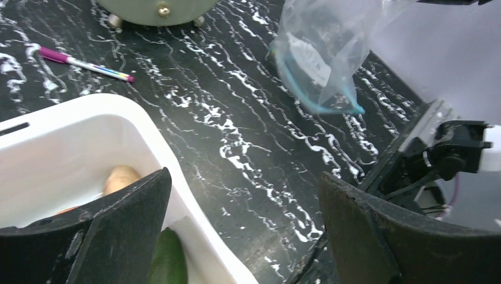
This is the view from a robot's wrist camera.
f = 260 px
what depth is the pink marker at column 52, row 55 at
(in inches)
15.4

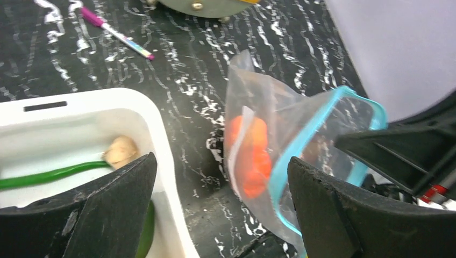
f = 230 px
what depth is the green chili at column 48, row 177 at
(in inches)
12.8

